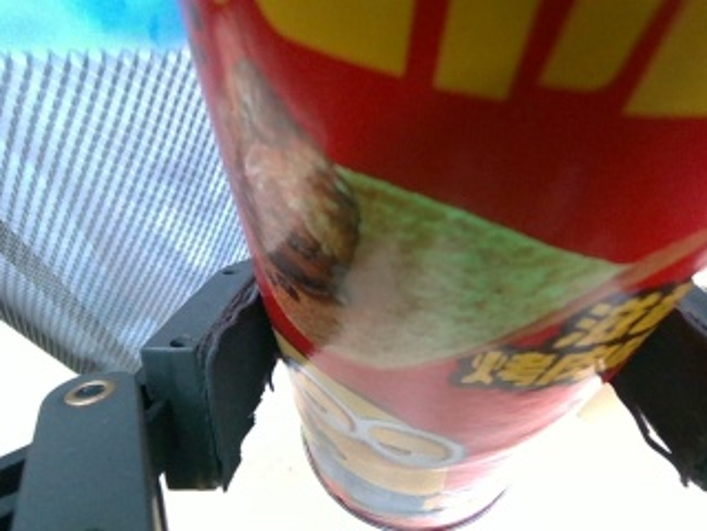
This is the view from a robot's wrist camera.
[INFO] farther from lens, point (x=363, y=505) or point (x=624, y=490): Point (x=624, y=490)
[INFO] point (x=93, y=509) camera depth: 1.9 in
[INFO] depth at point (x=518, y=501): 9.2 in
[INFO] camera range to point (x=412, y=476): 3.4 in
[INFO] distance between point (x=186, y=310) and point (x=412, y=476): 1.9 in
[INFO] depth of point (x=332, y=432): 3.4 in
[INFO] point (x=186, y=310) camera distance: 3.2 in
